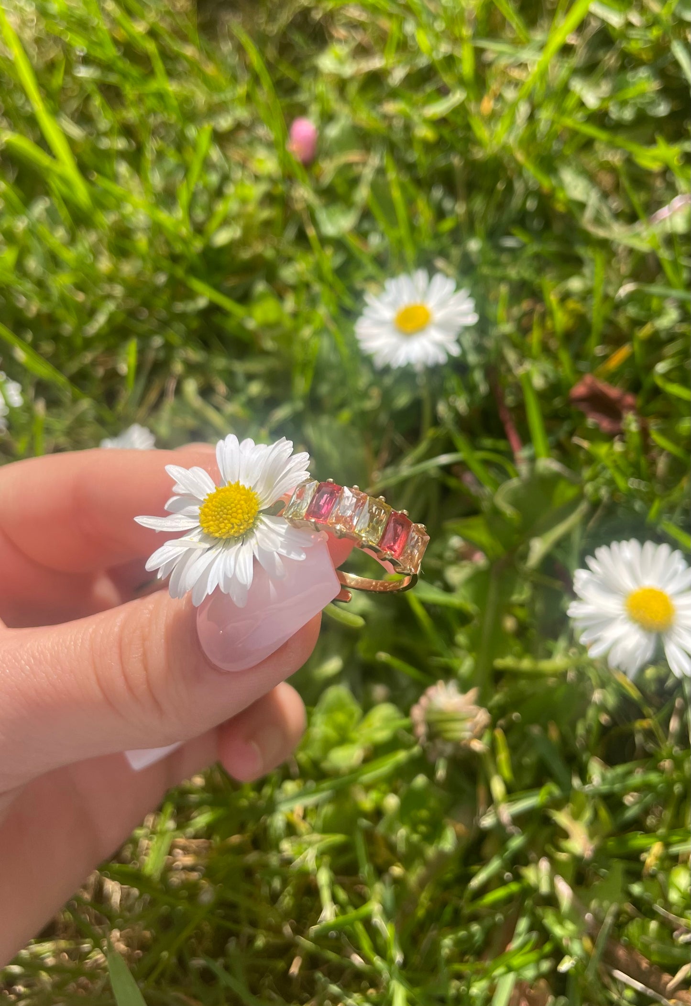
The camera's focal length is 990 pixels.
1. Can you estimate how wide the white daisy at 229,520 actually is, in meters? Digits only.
0.024
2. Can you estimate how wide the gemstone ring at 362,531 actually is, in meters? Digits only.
0.019
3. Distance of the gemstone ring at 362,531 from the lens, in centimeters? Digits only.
12.6
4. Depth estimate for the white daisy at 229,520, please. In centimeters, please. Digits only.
12.4
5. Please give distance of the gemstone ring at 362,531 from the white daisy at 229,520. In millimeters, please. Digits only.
17
